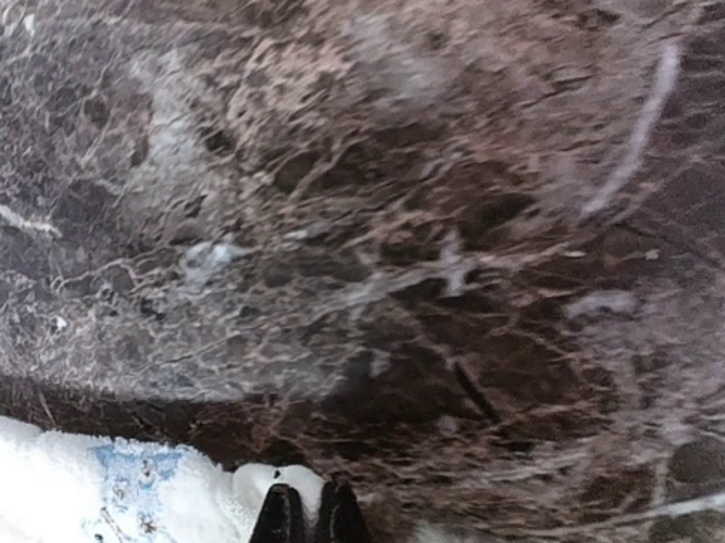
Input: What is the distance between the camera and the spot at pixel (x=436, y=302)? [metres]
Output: 0.105 m
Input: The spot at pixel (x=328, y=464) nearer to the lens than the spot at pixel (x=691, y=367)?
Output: Nope
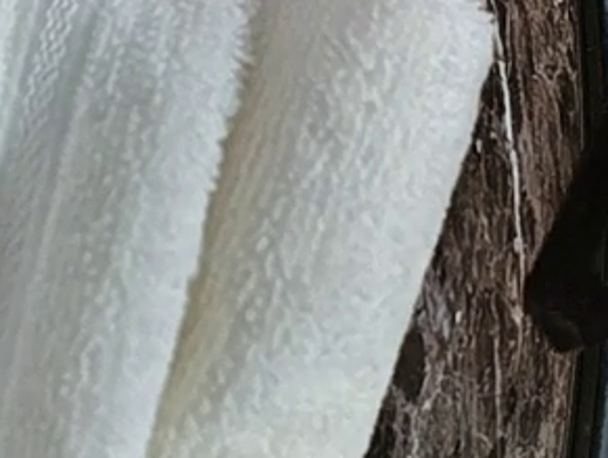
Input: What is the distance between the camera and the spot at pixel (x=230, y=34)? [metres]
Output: 0.082 m
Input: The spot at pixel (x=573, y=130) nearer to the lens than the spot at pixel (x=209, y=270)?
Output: Nope
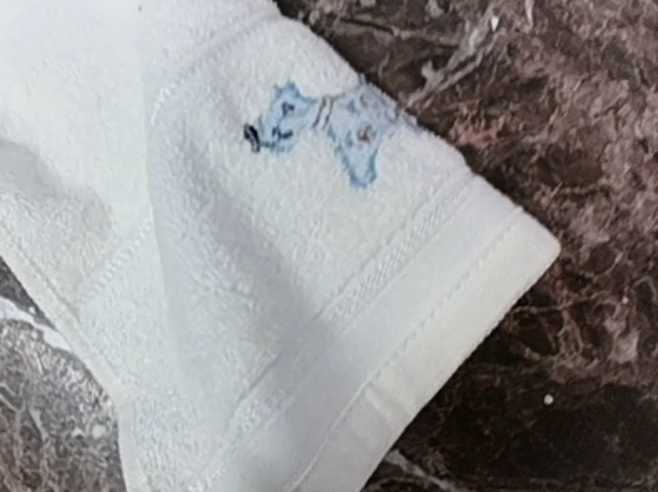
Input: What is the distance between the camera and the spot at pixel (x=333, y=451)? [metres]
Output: 0.125 m
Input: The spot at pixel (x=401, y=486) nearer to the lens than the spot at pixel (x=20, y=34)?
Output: Yep
